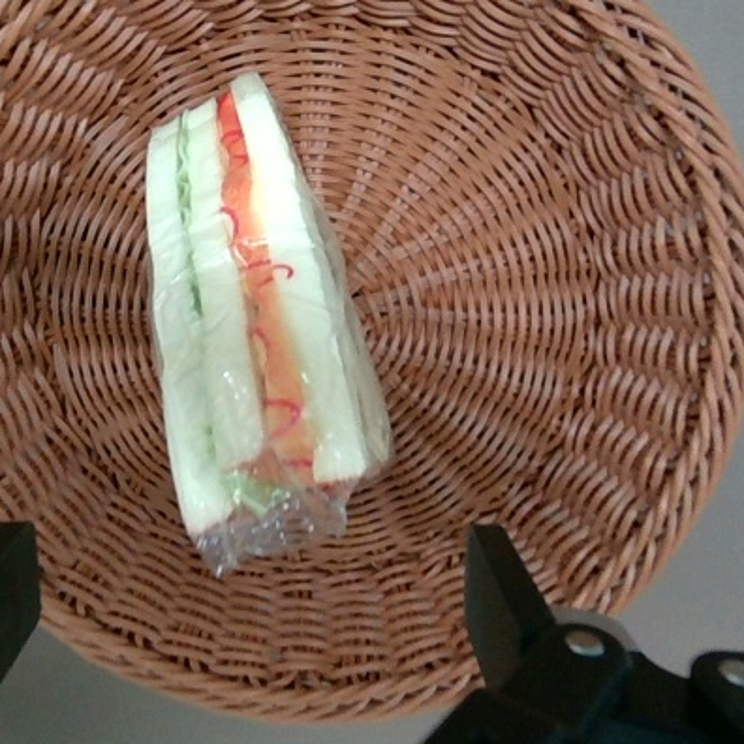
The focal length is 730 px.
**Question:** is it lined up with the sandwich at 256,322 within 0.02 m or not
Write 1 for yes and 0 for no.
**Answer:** 0

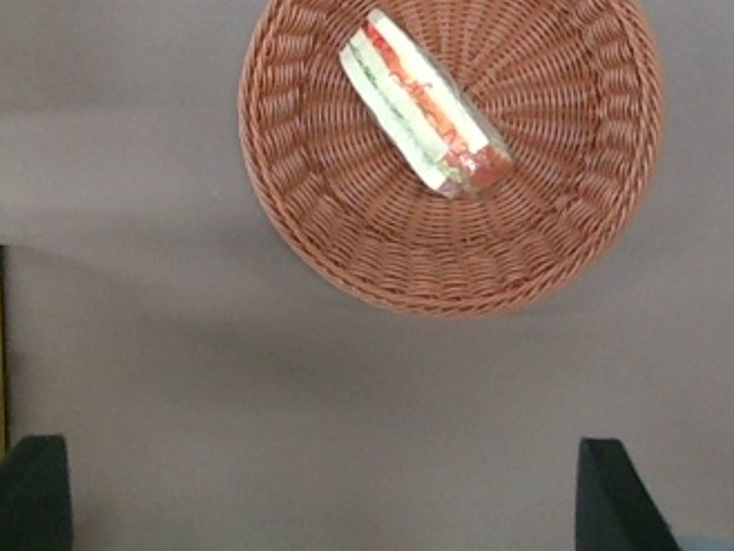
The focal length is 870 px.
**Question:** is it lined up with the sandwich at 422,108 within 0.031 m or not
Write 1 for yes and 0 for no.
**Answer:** 0

